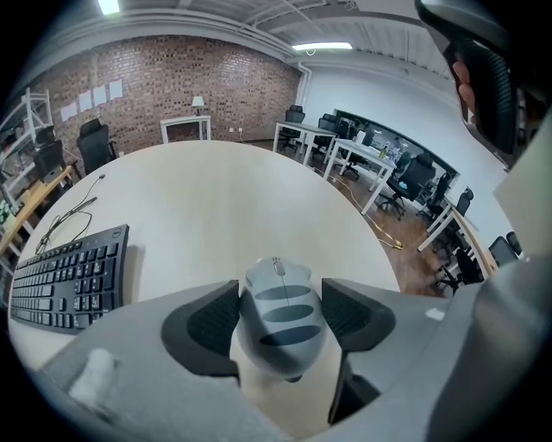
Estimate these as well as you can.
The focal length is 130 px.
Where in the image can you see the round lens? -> Not in frame.
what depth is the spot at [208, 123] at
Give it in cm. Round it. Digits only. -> 176
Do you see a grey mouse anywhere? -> Yes.
